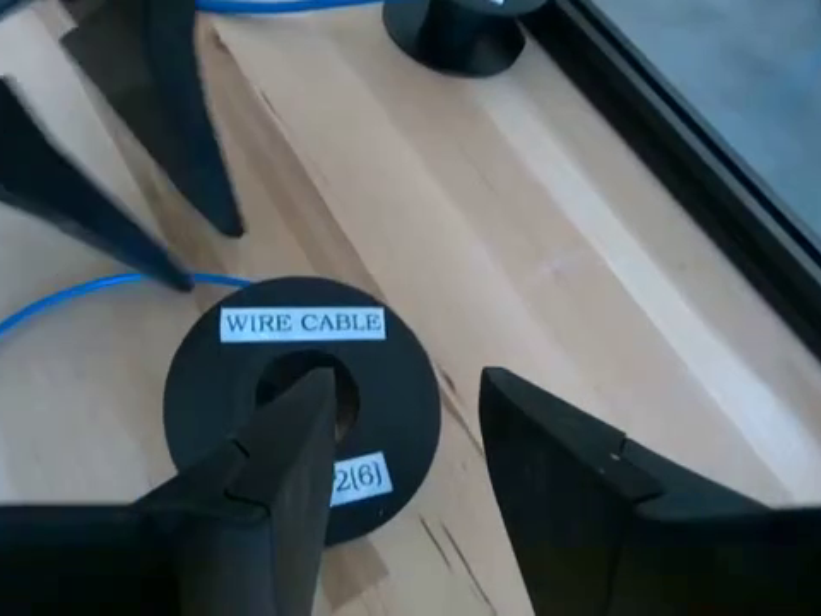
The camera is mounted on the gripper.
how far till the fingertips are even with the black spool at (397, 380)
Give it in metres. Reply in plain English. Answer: Roughly 0.017 m ahead of the tips.
